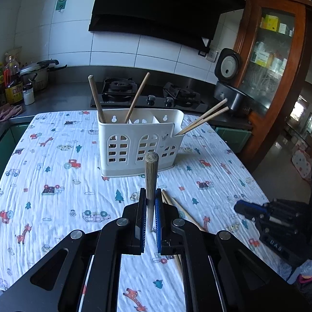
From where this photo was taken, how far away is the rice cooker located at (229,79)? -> 105.2 cm.
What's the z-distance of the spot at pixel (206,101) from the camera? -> 105.9 cm.
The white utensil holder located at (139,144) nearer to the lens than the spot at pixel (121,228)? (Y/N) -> N.
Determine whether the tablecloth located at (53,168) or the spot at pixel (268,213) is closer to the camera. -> The spot at pixel (268,213).
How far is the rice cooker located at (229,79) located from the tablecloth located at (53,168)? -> 135.6 cm.
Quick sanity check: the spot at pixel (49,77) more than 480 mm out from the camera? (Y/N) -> Y.
